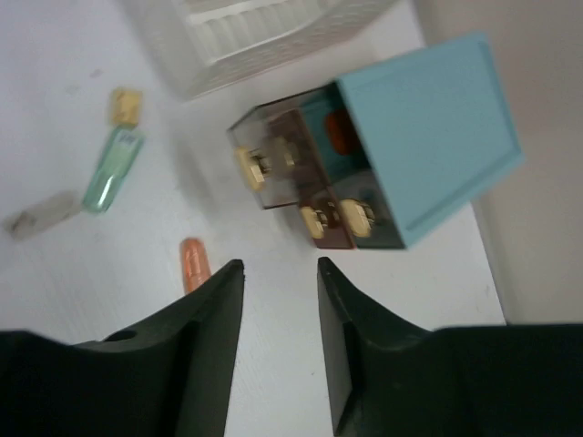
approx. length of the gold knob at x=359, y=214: 3.7 centimeters
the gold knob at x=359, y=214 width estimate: 2.4 centimeters
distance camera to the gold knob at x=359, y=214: 33.3 centimeters
